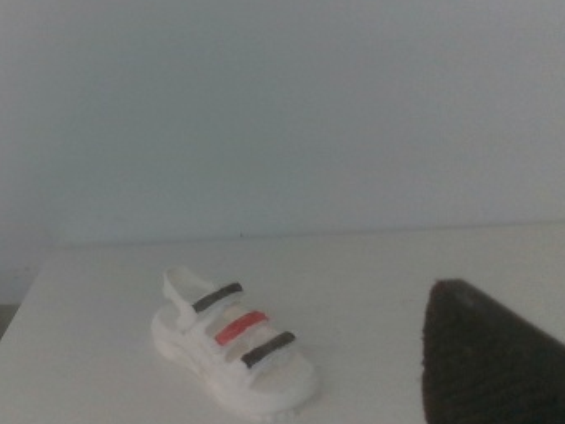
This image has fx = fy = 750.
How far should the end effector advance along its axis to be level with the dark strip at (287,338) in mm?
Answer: 278
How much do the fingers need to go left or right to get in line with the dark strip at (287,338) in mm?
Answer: 66 to the right
